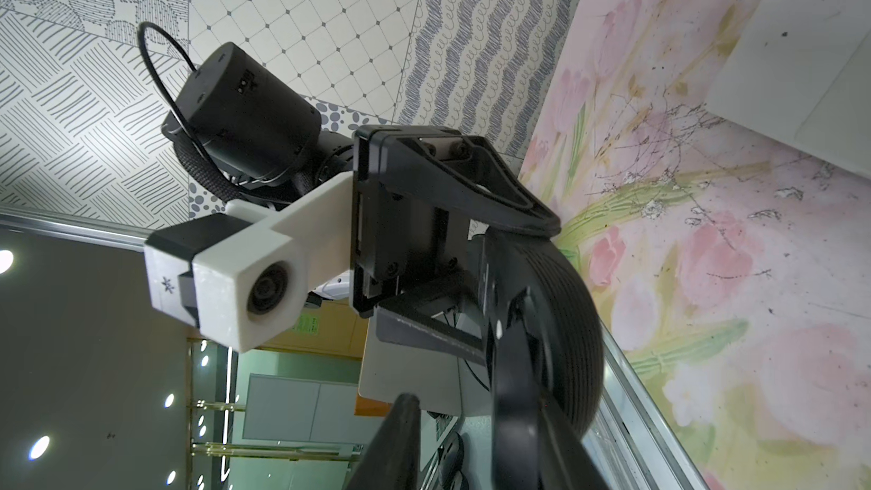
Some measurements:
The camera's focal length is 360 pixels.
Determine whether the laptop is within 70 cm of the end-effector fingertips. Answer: Yes
